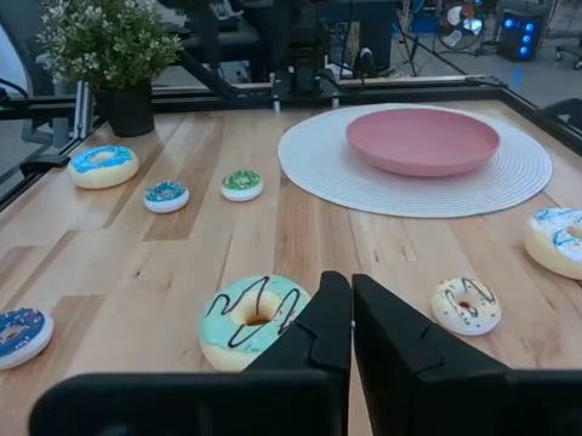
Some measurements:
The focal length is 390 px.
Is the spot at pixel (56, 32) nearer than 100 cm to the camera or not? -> yep
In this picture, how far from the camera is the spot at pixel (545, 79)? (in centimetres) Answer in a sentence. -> In camera coordinates, the spot at pixel (545, 79) has a depth of 317.6 cm.
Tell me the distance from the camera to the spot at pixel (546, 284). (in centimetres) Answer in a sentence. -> The camera sees the spot at pixel (546, 284) at a depth of 31.4 cm.
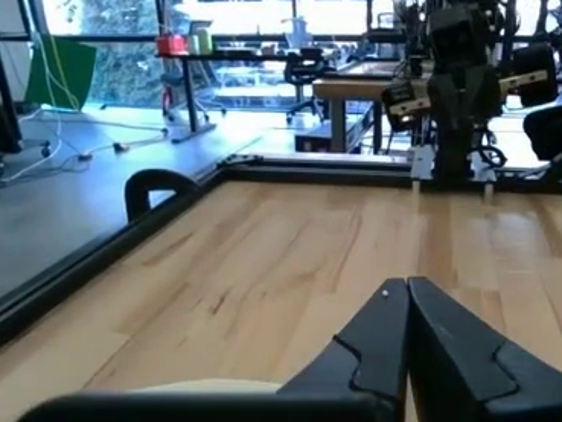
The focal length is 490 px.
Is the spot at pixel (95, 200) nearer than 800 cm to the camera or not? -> yep
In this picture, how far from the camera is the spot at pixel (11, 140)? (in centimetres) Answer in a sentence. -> In camera coordinates, the spot at pixel (11, 140) has a depth of 463.8 cm.
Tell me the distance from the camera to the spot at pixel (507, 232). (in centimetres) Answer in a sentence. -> The camera sees the spot at pixel (507, 232) at a depth of 56.2 cm.
